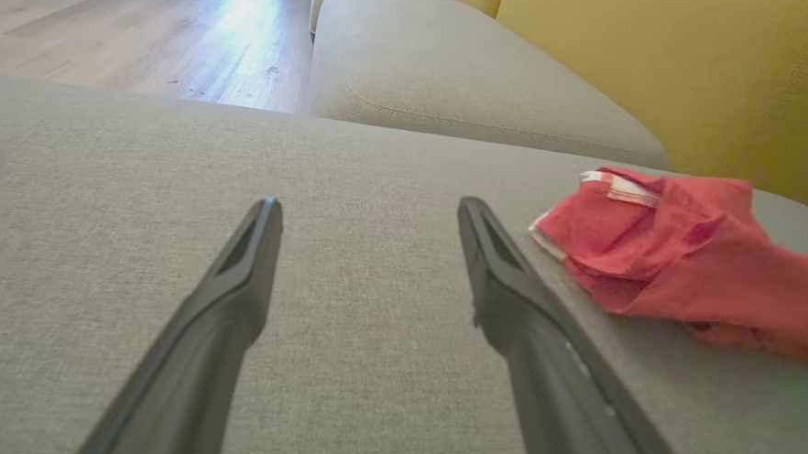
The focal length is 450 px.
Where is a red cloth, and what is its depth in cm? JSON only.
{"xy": [679, 260], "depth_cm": 21.7}
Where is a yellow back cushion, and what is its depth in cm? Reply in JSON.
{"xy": [768, 45], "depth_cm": 62.7}
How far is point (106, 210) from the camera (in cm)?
24.4
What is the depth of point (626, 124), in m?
0.726
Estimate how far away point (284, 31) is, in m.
2.102
